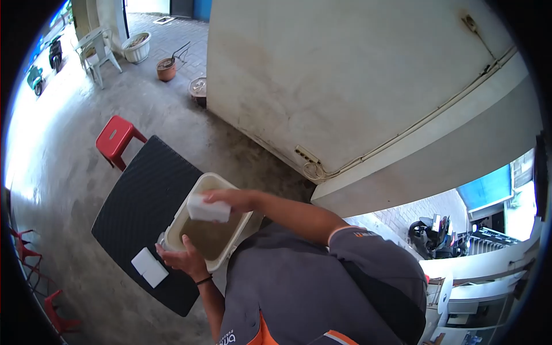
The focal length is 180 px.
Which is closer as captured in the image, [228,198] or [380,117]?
[228,198]

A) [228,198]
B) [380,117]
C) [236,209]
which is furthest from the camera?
[380,117]

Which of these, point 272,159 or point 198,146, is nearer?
point 198,146

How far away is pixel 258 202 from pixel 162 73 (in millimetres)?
2071

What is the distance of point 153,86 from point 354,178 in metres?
2.385

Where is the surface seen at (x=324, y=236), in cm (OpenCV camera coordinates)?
(11.2, 14.1, 39.3)

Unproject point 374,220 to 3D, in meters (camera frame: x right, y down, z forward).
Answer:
(1.308, 0.588, 2.062)

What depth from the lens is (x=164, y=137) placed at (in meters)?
1.429

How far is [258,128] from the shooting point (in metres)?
1.485

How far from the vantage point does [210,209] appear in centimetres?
37.5

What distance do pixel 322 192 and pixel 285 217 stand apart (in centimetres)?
115.9

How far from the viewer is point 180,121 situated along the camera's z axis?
1546mm

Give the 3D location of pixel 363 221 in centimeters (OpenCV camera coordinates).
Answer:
(105.9, 55.7, 194.0)

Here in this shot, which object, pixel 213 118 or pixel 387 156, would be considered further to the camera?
pixel 213 118

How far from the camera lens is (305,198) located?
164.5 cm

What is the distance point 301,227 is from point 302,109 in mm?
860

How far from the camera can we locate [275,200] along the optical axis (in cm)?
40.5

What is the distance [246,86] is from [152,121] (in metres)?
1.149

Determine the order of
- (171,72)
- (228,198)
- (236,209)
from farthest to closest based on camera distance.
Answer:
1. (171,72)
2. (236,209)
3. (228,198)

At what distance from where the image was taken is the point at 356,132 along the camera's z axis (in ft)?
3.246

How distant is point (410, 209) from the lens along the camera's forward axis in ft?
8.842

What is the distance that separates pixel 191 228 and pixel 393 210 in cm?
293.5

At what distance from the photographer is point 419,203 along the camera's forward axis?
2.872m
